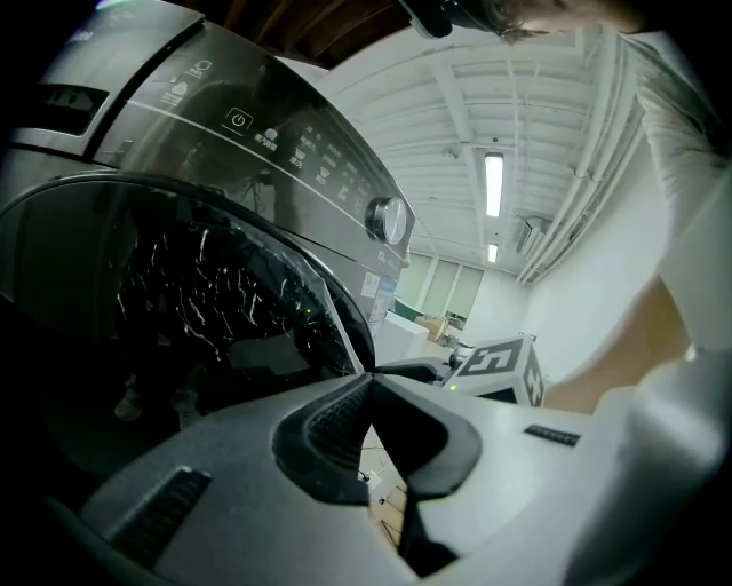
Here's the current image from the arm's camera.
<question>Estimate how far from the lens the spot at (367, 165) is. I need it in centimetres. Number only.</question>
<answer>17.4</answer>
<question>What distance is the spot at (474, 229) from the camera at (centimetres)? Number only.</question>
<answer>332.5</answer>
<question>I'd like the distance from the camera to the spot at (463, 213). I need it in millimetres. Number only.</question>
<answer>2990</answer>
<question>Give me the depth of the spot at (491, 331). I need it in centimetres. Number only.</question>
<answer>410.4</answer>
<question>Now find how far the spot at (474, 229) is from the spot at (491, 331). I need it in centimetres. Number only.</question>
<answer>279.3</answer>
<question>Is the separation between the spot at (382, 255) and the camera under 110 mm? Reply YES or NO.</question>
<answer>NO</answer>
